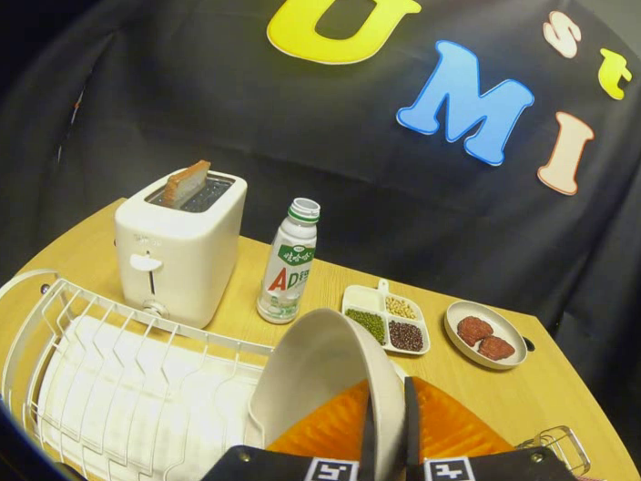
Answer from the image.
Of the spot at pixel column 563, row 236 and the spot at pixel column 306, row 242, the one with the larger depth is the spot at pixel column 563, row 236.
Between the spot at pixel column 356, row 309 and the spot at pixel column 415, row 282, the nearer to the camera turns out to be the spot at pixel column 356, row 309.
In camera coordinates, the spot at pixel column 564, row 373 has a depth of 406 mm.
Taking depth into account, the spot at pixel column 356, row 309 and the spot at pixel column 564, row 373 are 485 mm apart.
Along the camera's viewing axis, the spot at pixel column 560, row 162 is 633 mm out.
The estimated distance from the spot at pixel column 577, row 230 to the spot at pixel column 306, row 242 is 903 mm.
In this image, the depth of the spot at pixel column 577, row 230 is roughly 696 mm.
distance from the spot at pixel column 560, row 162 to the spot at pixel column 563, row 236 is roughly 276 mm
